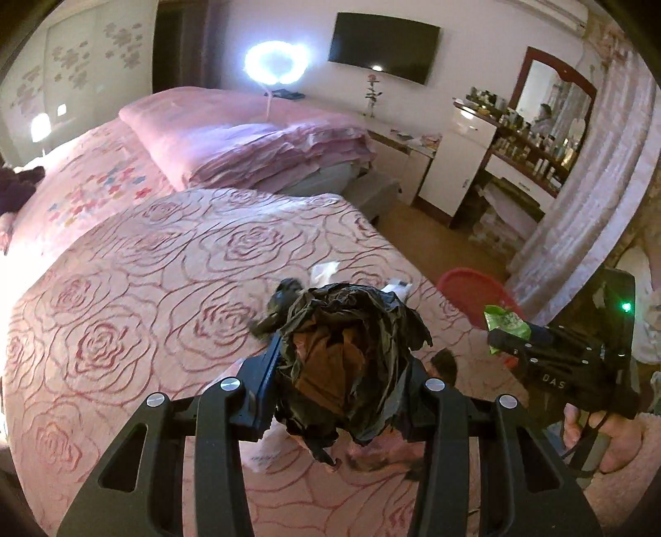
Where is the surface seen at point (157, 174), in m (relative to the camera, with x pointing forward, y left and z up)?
(0.639, 0.558, 0.327)

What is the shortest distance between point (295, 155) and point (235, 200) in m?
0.424

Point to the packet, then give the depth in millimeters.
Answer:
(506, 321), 218 millimeters

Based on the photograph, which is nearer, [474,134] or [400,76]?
[474,134]

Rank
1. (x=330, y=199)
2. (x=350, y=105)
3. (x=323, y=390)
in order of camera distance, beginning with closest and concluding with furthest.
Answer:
(x=323, y=390), (x=330, y=199), (x=350, y=105)

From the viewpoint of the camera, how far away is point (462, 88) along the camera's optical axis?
4.114 feet

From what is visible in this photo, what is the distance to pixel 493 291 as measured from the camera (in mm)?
432

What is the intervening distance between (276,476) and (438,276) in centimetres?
124.9

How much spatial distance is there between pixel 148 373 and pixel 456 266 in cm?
144.2

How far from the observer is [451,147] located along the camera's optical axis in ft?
4.108

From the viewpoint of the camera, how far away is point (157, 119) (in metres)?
0.718

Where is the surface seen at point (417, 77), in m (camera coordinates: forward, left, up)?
(1.377, -0.647, 1.452)

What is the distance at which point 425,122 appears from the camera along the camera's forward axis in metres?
1.590

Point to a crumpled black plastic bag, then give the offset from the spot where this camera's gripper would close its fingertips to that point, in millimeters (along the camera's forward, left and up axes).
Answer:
[351, 343], offset (-43, -8, 11)

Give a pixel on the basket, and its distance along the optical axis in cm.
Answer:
[471,284], 44.2 cm

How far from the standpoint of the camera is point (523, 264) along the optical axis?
41.27 inches

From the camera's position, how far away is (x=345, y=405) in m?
0.083

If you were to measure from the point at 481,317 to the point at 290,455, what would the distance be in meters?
0.432

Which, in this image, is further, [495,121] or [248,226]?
[495,121]

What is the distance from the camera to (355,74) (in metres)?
1.670
